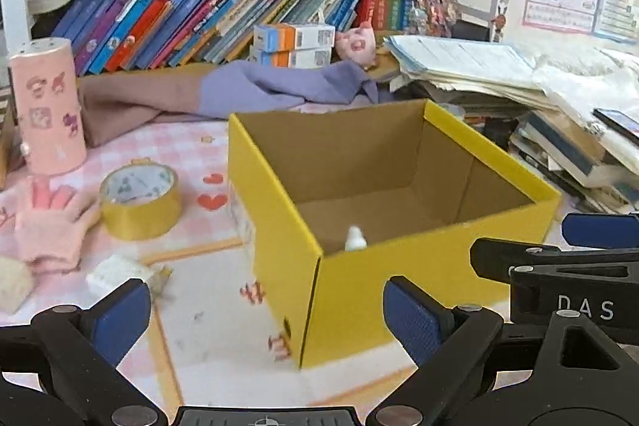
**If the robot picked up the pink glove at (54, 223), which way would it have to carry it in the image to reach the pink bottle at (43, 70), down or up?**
Up.

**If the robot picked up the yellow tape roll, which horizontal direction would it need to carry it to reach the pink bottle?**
Left.

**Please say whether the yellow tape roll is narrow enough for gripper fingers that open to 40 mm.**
No.

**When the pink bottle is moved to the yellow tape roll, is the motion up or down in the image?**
Down.

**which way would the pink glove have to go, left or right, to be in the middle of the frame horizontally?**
Right.

